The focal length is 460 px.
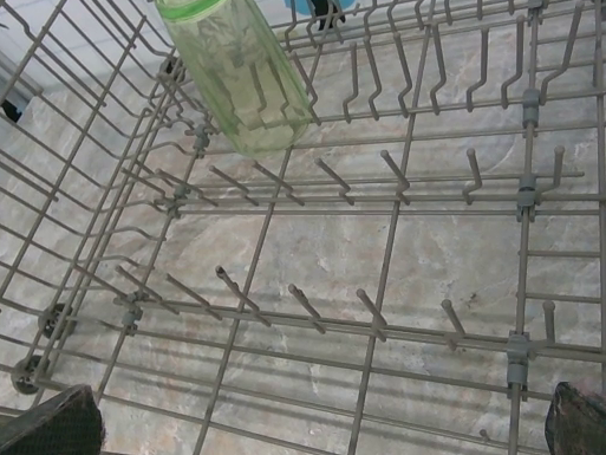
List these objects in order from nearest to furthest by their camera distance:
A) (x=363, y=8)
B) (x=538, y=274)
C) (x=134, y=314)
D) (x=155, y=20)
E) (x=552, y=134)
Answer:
1. (x=538, y=274)
2. (x=552, y=134)
3. (x=134, y=314)
4. (x=363, y=8)
5. (x=155, y=20)

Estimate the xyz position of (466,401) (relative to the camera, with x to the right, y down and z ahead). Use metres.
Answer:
(0.104, 0.111, 0.290)

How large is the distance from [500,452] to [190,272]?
297 millimetres

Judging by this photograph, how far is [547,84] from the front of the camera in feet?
1.15

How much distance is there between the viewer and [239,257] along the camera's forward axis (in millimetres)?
426

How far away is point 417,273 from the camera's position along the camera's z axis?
13.67 inches

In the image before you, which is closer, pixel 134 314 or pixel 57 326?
pixel 57 326

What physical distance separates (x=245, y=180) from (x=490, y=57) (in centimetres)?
26.0

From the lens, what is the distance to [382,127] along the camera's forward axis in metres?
0.43

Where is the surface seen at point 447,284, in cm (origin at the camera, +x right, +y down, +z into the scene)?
(10.5, 4.1, 33.3)

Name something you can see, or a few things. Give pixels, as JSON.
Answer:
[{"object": "rack wires", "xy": [403, 193]}]

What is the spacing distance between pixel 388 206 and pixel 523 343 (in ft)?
0.55

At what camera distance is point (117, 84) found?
684 millimetres

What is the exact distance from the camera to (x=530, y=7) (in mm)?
383

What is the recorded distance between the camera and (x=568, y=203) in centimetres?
32.6

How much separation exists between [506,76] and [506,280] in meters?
0.20

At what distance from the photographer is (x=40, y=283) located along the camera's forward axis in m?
0.52

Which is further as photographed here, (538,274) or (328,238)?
(328,238)
